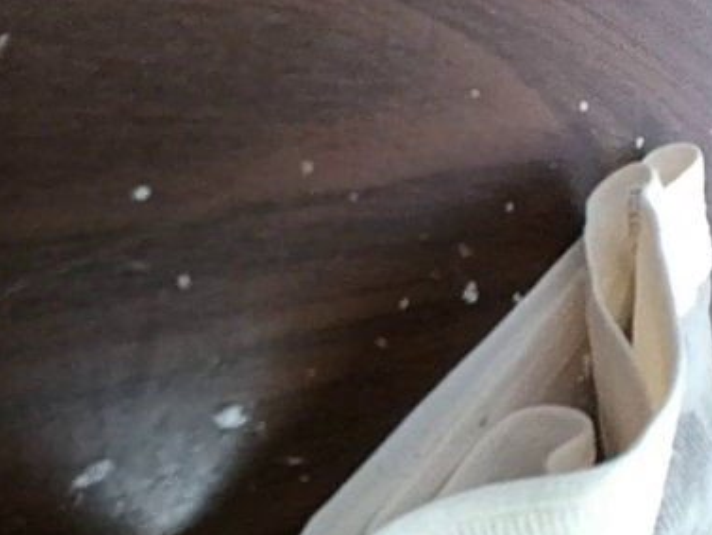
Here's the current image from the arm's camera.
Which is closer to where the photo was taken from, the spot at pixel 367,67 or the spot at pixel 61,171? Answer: The spot at pixel 61,171 is closer to the camera.
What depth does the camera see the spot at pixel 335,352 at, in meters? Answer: About 0.088 m from the camera.
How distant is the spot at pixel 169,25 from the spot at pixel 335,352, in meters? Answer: 0.048 m
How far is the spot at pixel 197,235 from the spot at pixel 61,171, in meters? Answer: About 0.018 m apart.
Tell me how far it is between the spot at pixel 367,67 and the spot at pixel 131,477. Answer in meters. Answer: Around 0.063 m, point to point.
